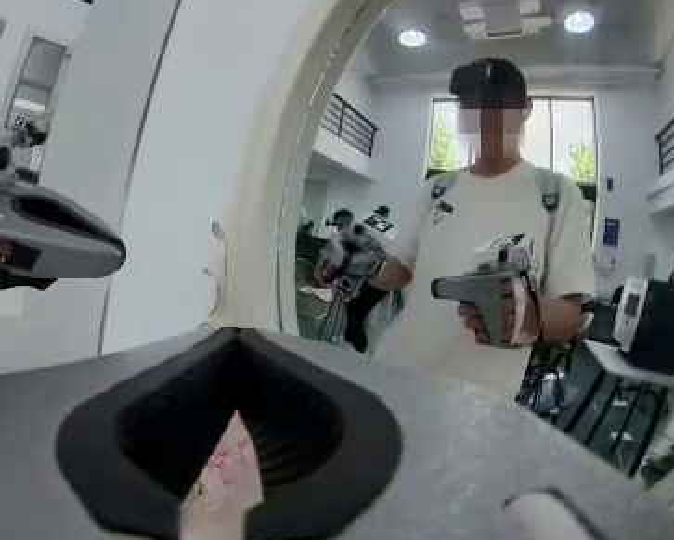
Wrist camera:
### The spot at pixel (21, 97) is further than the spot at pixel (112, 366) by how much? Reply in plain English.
It's 649 mm deeper.

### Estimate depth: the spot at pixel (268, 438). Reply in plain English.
99 mm from the camera.

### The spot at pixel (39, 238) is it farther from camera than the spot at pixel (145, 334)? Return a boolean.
false

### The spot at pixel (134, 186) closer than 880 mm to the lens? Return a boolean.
true

